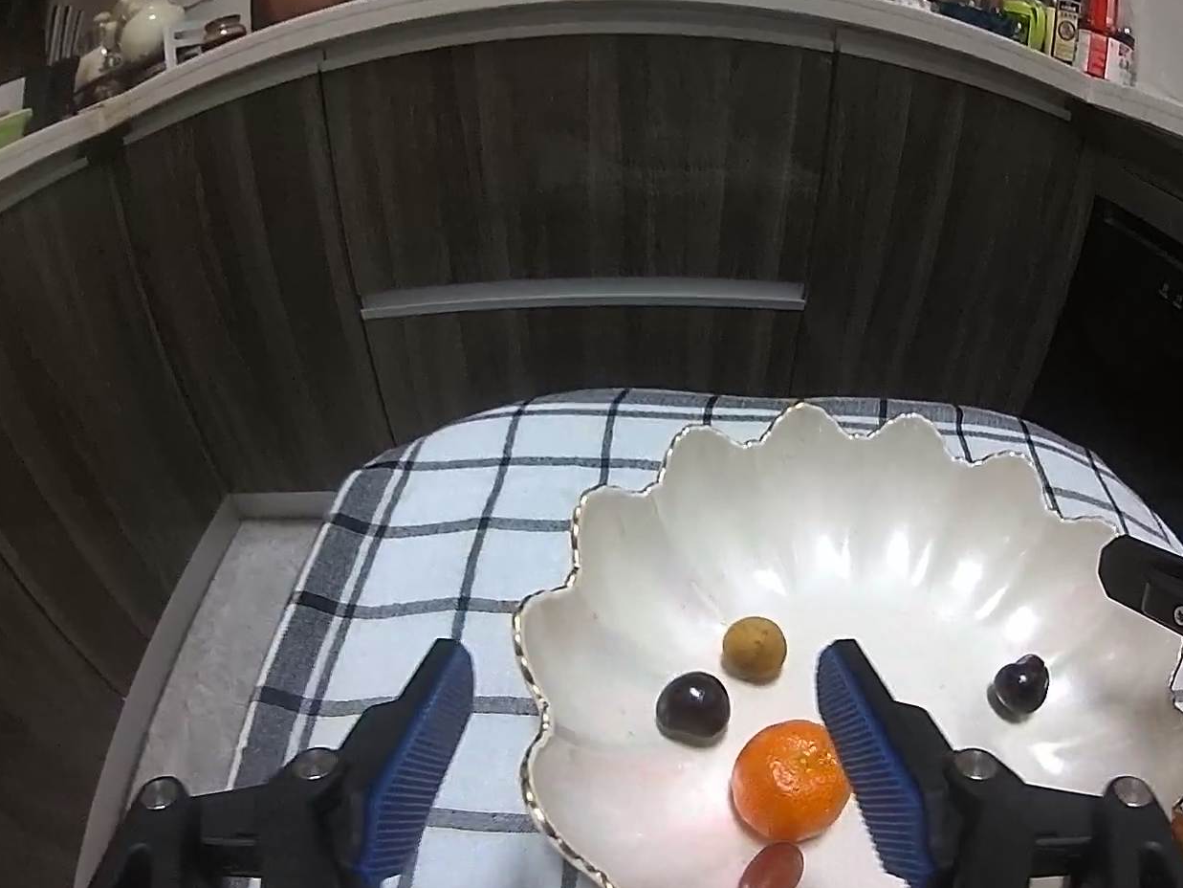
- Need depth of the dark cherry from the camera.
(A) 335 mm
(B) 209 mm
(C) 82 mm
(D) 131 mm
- B
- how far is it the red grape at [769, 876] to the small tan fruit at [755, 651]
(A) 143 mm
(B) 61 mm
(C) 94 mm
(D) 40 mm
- C
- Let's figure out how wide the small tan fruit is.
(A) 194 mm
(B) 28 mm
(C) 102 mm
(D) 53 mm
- B
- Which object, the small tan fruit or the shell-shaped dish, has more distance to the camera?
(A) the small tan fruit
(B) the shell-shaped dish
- B
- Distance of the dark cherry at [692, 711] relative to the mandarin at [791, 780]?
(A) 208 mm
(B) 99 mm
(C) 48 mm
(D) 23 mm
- C
